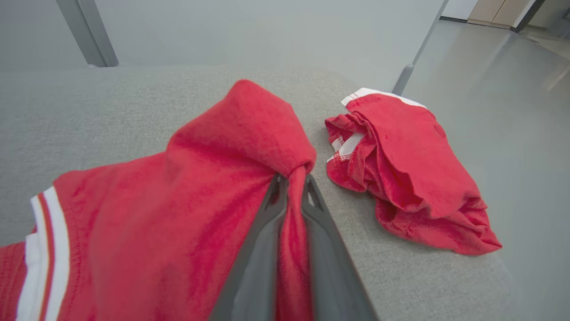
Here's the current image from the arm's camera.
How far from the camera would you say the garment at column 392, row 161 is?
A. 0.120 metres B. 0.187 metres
B. 0.187 metres
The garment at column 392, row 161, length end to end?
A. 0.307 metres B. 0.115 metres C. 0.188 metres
C. 0.188 metres
